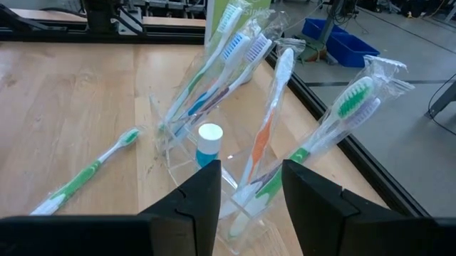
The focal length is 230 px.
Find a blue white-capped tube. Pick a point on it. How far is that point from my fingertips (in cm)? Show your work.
Where the fingertips would meet: pixel (251, 168), depth ≈ 10.9 cm
Blue white-capped tube: pixel (209, 145), depth ≈ 21.0 cm
Ahead = object depth - fingertip depth = 21.0 - 10.9 = 10.1 cm
Right of the fingertips ≈ -2.9 cm
Down from the fingertips ≈ -0.4 cm
Total distance = sqrt(ahead^2 + right^2 + down^2) = sqrt(10.1^2 + (-2.9)^2 + (-0.4)^2) = 10.5 cm
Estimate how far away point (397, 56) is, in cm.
320.0
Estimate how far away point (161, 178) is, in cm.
27.6
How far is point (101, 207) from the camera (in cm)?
24.0
